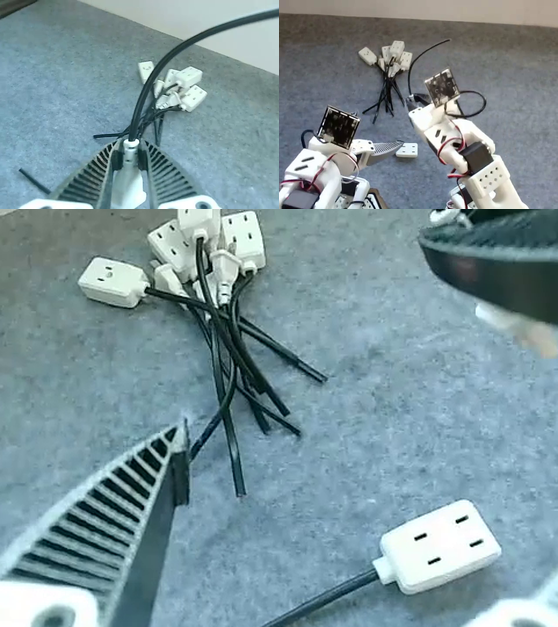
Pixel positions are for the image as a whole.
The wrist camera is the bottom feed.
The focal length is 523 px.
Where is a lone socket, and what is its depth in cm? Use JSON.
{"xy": [439, 546], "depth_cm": 24.9}
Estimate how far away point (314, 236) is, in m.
0.399
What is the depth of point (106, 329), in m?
0.392
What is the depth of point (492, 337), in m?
0.323
